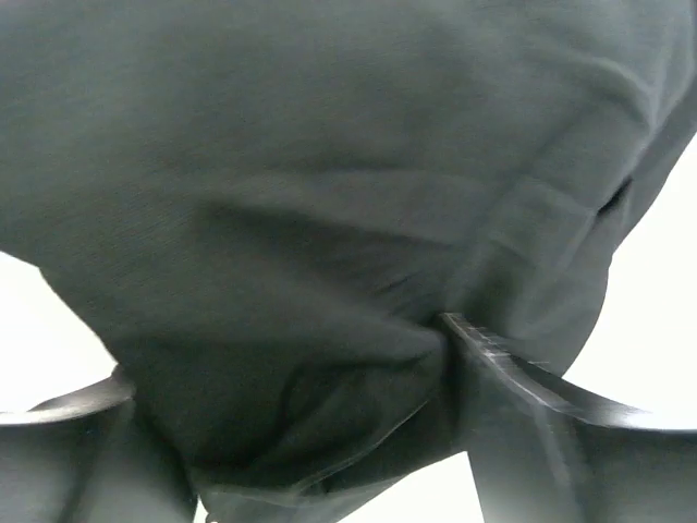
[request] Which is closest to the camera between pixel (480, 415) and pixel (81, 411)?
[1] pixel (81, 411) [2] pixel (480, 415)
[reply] 1
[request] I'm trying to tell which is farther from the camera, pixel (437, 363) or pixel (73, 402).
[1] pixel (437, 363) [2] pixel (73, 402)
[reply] 1
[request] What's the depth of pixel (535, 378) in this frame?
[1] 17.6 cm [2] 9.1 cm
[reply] 2
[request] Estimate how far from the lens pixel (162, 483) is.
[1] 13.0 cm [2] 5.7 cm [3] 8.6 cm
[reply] 3
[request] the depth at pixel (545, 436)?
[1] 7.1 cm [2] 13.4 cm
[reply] 1
